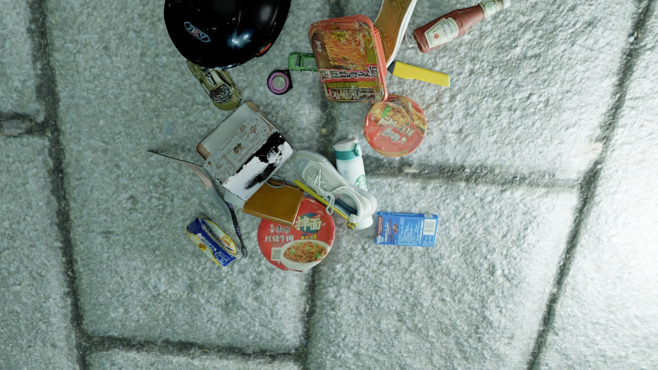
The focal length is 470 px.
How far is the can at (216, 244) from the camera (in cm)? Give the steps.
Edges: (192, 221), (232, 261)
Actual size across the line of sight ≈ 14.7 cm
Size in pixels = √((232 - 192)² + (261 - 221)²) = 57 px
Depth = focal length · actual size / size in pixels = 470 · 14.7 / 57 = 121.2 cm
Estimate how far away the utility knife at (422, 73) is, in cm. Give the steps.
Edges: (388, 66), (450, 83)
Actual size across the line of sight ≈ 14.7 cm
Size in pixels = √((450 - 388)² + (83 - 66)²) = 64 px
Depth = focal length · actual size / size in pixels = 470 · 14.7 / 64 = 108.0 cm
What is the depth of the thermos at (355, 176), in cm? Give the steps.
Edges: (351, 138), (365, 227)
Actual size across the line of sight ≈ 22.3 cm
Size in pixels = √((365 - 351)² + (227 - 138)²) = 90 px
Depth = focal length · actual size / size in pixels = 470 · 22.3 / 90 = 116.5 cm
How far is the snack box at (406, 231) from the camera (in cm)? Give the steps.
Edges: (375, 227), (436, 230)
Actual size across the line of sight ≈ 15.8 cm
Size in pixels = √((436 - 375)² + (230 - 227)²) = 61 px
Depth = focal length · actual size / size in pixels = 470 · 15.8 / 61 = 121.7 cm
